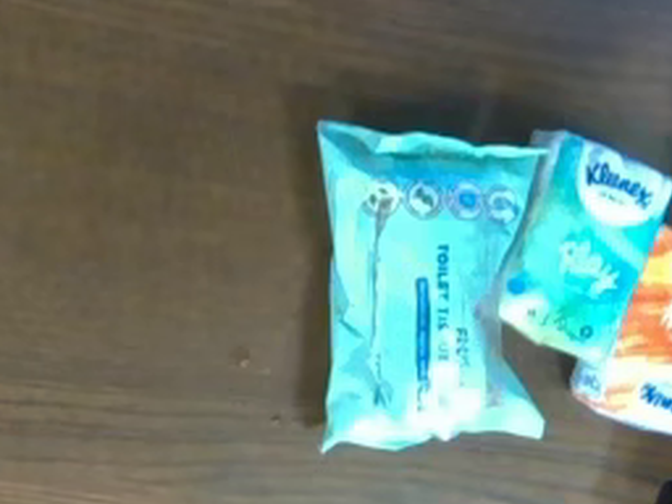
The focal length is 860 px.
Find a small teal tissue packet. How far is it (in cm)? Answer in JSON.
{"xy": [423, 190], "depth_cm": 30.5}
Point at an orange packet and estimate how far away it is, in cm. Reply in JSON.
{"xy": [662, 387], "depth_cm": 32.4}
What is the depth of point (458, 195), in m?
0.307
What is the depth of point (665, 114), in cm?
34.6
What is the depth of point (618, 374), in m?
0.325
